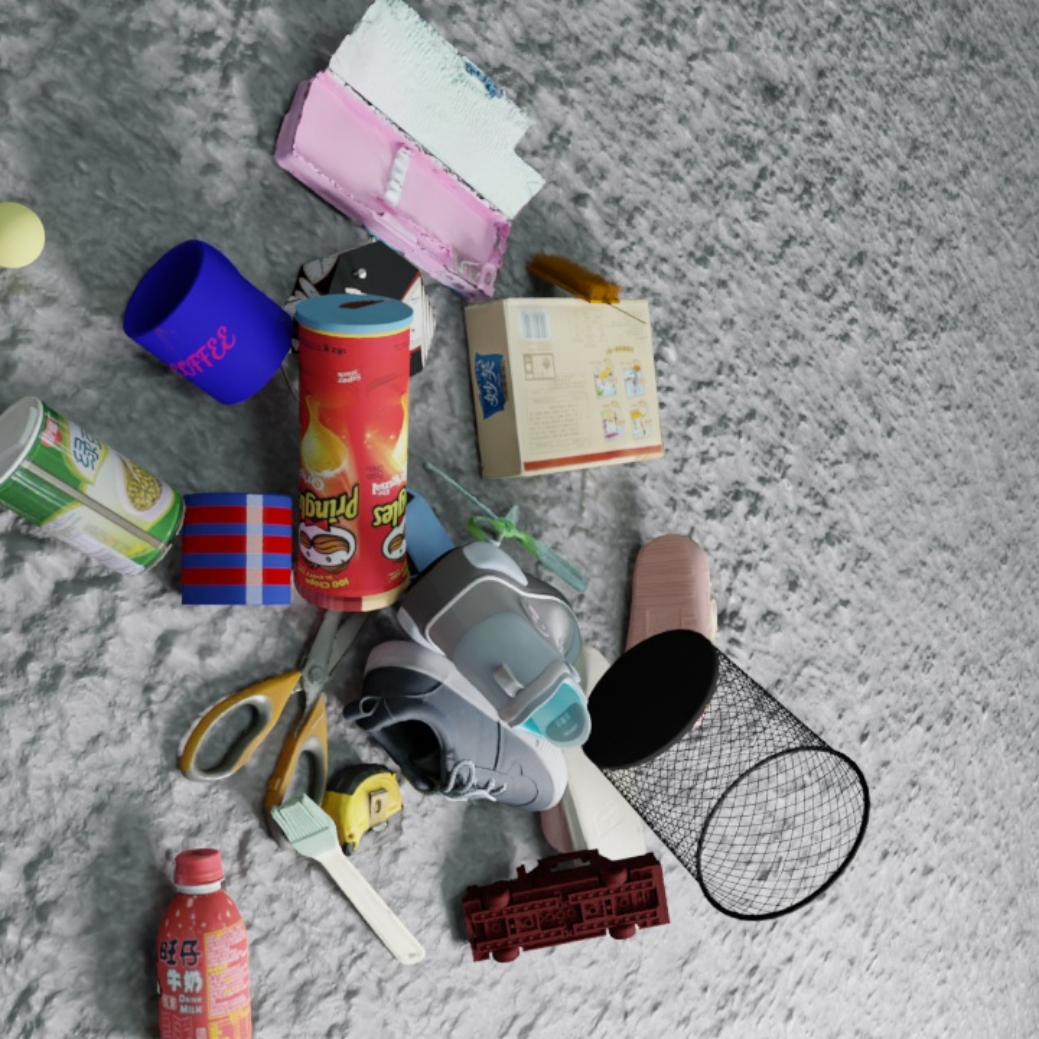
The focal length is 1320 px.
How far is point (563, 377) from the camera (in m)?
1.178
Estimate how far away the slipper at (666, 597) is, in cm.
129.9
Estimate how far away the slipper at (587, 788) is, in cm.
120.8
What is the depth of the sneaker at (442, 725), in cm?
106.3
